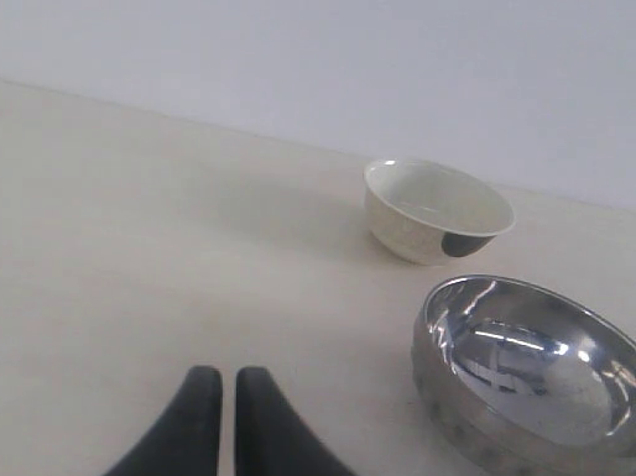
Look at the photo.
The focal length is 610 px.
(1) what is distance of the white bowl to the camera
Solution: ~443 mm
(2) Grasp planning: width of the white bowl?
Solution: ~115 mm
